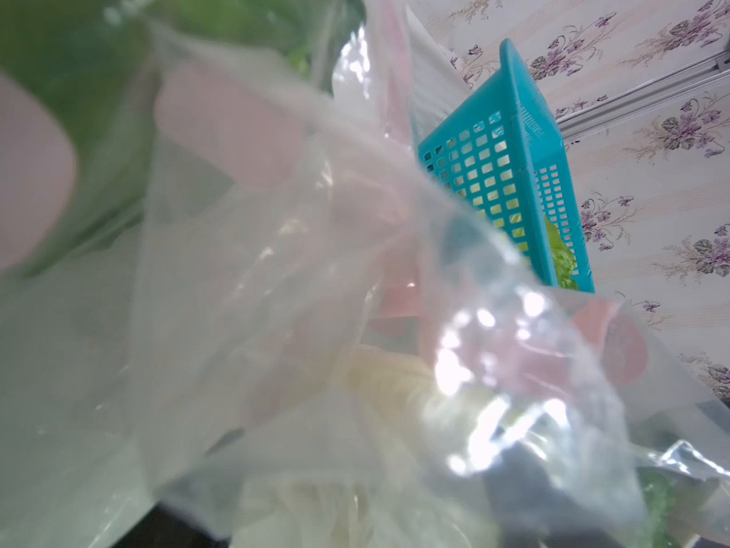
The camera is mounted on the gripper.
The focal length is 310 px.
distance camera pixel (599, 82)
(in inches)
23.5
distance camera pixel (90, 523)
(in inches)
3.9
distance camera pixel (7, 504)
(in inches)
3.4
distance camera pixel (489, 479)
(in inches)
3.6
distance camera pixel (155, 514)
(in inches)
3.0
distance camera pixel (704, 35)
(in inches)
20.1
